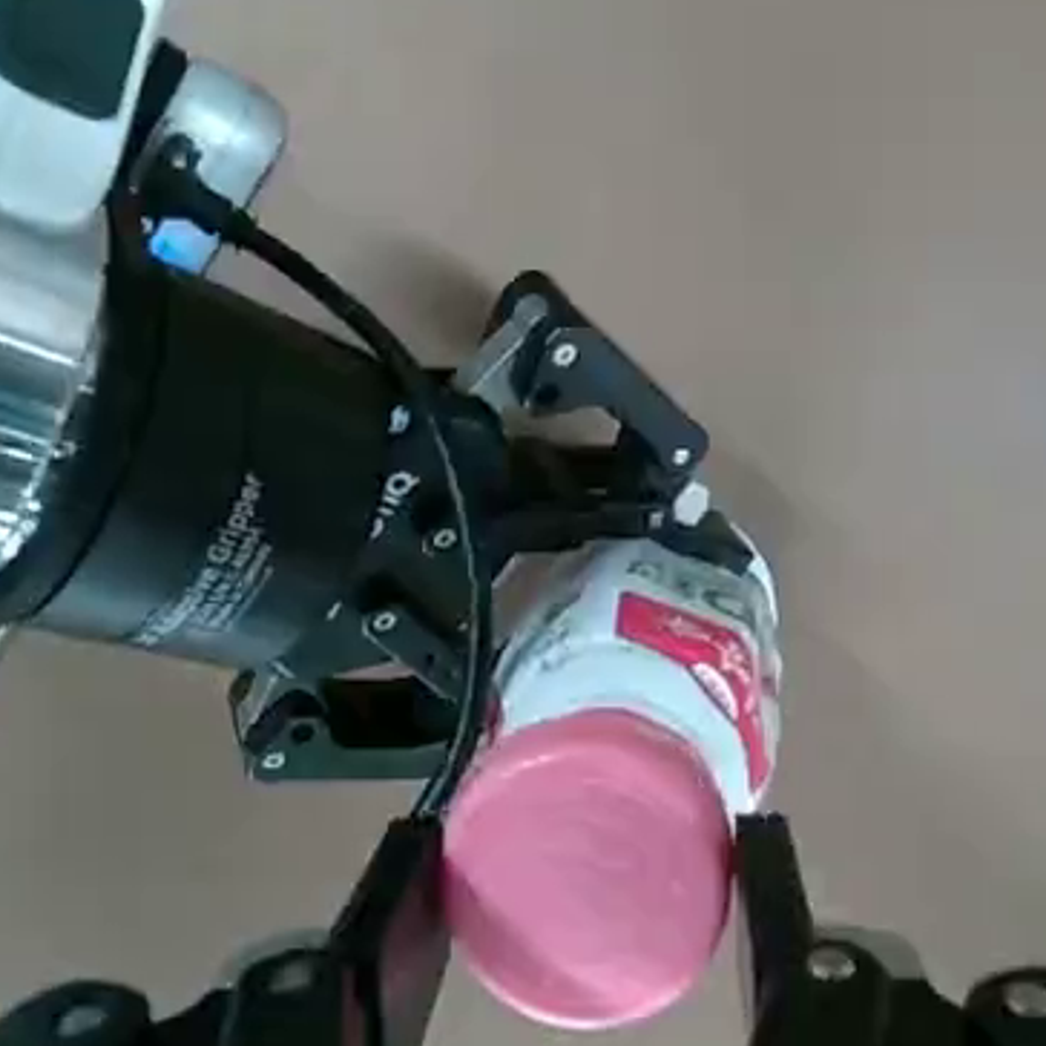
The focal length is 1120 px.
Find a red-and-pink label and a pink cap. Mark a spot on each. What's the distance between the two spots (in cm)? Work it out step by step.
Red-and-pink label: pixel (656, 625), depth ≈ 22.0 cm
Pink cap: pixel (584, 823), depth ≈ 14.9 cm
Difference in the image plane ≈ 1.9 cm
Depth difference = 22.0 - 14.9 = 7.1 cm
Distance = √(difference in the image plane² + depth difference²) = √(1.9² + 7.1²) = 7.3 cm
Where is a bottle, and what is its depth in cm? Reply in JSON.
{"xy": [630, 751], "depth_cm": 15.1}
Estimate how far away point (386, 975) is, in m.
0.12
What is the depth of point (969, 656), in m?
0.36
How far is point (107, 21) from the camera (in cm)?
19.2
